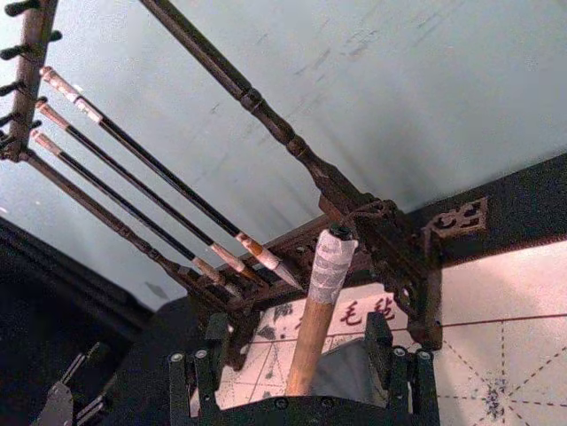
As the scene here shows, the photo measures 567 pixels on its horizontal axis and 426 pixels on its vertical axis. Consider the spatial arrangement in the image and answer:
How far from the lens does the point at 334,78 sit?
11.83 inches

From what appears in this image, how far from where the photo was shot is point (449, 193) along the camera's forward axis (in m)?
0.341

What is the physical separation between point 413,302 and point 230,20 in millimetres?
269

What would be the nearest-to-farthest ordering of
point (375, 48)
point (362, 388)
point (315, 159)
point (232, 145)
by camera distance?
point (362, 388) → point (315, 159) → point (375, 48) → point (232, 145)

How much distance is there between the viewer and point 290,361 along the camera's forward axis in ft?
1.163

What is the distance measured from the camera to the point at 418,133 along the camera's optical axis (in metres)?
0.309

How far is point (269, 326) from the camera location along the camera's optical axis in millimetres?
429

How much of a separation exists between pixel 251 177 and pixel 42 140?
0.709 feet

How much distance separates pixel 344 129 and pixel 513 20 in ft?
0.485

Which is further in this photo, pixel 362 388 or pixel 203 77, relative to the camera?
pixel 203 77

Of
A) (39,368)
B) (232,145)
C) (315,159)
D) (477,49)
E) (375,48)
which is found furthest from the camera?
(39,368)

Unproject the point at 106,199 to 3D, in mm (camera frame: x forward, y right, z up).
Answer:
(625, -314, 25)

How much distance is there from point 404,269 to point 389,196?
13.5cm

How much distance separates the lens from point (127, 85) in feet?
1.294

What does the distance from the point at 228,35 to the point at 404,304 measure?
0.264m

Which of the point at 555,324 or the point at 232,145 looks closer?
the point at 555,324

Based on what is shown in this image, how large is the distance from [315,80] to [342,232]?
21.5 centimetres

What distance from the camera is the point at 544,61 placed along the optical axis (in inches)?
9.40

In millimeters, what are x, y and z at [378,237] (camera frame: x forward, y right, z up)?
(244, 68, -17)

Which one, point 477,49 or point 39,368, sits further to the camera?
point 39,368

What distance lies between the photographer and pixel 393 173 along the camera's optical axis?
34.9 centimetres

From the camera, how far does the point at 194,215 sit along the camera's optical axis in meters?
0.542

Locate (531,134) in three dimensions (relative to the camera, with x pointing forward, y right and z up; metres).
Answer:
(0.274, 0.198, 0.063)
